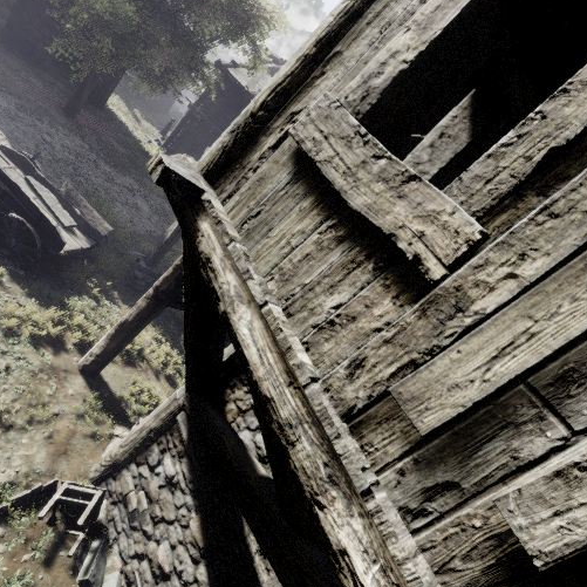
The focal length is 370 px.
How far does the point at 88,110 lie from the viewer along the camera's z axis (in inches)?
804

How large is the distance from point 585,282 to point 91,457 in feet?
23.6

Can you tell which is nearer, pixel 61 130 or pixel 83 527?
pixel 83 527

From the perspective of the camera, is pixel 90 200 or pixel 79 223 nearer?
pixel 79 223

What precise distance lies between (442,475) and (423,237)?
3.16 ft

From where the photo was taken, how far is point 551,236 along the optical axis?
1.39 meters

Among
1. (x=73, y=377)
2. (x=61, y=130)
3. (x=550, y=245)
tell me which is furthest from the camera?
(x=61, y=130)

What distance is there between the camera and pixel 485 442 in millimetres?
1335

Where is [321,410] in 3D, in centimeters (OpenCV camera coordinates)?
(12, 51, 161)

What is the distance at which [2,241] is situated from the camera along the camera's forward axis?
27.2ft

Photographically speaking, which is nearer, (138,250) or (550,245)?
(550,245)

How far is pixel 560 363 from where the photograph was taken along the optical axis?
129 cm

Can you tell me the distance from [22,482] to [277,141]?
5.75 meters

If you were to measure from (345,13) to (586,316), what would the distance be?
2179 millimetres

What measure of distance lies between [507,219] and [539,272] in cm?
28

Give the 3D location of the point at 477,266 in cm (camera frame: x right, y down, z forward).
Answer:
(73, -10, 150)

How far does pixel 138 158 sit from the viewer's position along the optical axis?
20.4 m

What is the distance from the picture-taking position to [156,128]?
3049cm

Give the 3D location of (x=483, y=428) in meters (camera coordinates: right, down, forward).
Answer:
(0.70, 0.50, 1.35)

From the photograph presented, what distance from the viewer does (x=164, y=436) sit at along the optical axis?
209 inches

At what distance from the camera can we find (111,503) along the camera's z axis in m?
5.53

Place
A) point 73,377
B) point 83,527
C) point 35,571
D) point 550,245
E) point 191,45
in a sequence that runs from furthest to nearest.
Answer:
point 191,45, point 73,377, point 83,527, point 35,571, point 550,245

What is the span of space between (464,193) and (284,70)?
1558 millimetres
